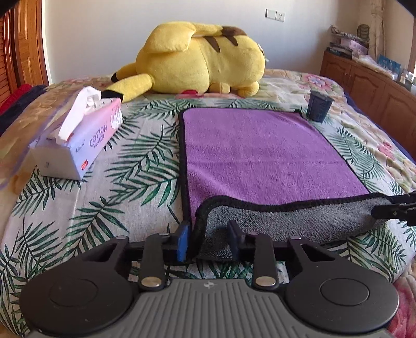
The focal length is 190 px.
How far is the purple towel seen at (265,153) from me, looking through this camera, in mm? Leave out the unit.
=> 261
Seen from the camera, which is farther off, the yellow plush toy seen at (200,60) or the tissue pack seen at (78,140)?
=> yellow plush toy
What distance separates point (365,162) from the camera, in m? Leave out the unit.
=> 0.292
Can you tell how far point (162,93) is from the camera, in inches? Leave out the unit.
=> 17.7
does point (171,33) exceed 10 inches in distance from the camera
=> Yes
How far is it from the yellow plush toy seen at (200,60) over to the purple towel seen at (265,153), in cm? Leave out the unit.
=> 34.0
